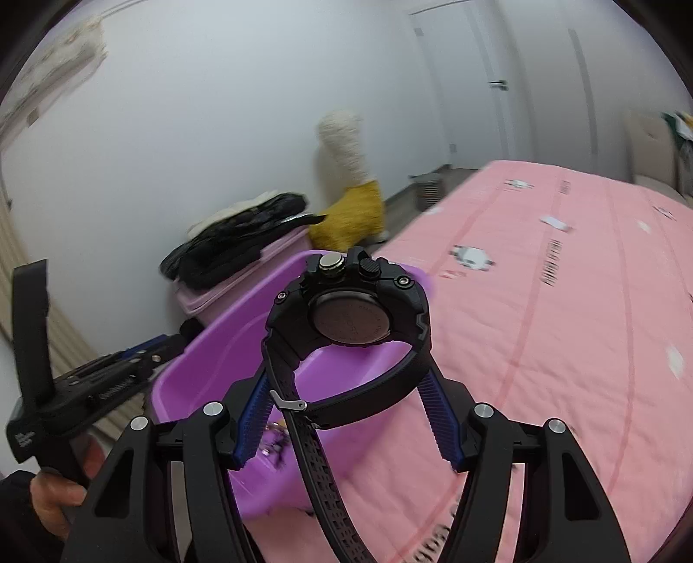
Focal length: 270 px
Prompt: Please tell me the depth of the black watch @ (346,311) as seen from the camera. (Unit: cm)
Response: Relative to the camera, the black watch @ (346,311) sits at a depth of 10.4 centimeters.

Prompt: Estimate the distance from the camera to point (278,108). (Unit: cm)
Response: Relative to the camera, point (278,108) sits at a depth of 135.0 centimeters.

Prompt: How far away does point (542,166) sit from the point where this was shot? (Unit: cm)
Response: Judging by eye, point (542,166) is 95.5 centimeters from the camera.

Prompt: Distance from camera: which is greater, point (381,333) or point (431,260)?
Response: Of point (381,333) and point (431,260), the camera is farther from point (431,260).

